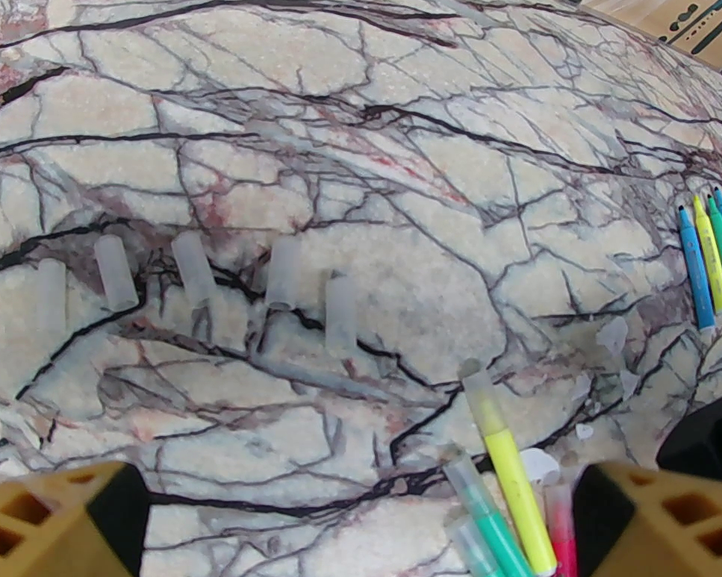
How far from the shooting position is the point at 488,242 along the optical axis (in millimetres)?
306

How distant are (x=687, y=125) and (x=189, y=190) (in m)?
0.529

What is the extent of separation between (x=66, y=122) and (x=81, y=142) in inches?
0.81

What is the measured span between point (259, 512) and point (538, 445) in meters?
0.162

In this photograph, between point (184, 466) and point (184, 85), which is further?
point (184, 85)

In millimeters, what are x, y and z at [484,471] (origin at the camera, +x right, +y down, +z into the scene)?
(68, 102, 256)

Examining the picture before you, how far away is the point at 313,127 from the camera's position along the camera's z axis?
0.966 ft

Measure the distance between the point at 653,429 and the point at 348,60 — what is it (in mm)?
344

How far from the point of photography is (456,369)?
271mm

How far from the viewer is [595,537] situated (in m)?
0.083

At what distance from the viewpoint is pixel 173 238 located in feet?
0.808

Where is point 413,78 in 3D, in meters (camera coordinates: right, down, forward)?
(0.037, -0.150, 0.335)

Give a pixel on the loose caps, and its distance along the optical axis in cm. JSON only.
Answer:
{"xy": [116, 273], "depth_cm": 22.5}

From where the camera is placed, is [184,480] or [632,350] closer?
[184,480]

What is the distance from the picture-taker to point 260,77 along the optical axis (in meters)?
0.296

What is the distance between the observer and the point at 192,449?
217 mm

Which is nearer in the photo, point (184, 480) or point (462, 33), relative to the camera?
point (184, 480)

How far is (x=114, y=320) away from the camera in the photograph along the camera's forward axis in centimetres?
22.4
